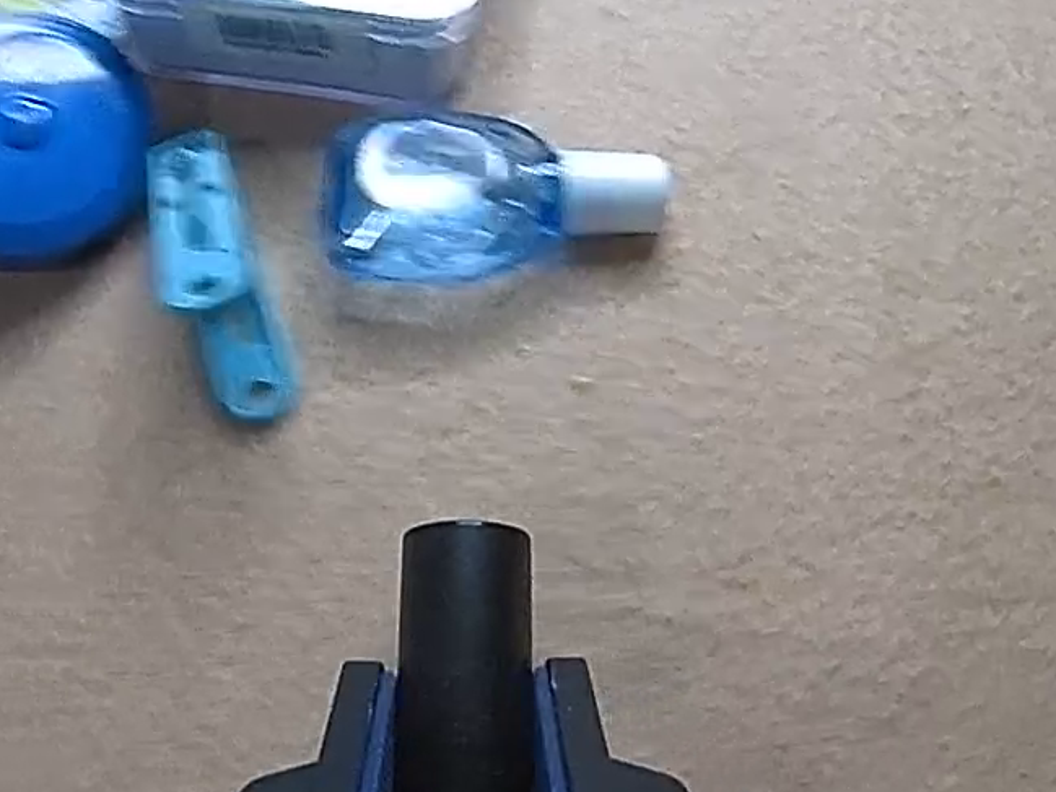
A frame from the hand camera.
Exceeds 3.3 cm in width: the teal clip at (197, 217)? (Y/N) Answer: N
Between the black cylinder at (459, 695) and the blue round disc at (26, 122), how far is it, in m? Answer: About 0.127 m
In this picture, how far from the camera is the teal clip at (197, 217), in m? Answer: About 0.154 m
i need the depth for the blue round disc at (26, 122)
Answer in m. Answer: About 0.163 m
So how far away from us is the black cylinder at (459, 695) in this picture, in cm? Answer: About 11.4 cm
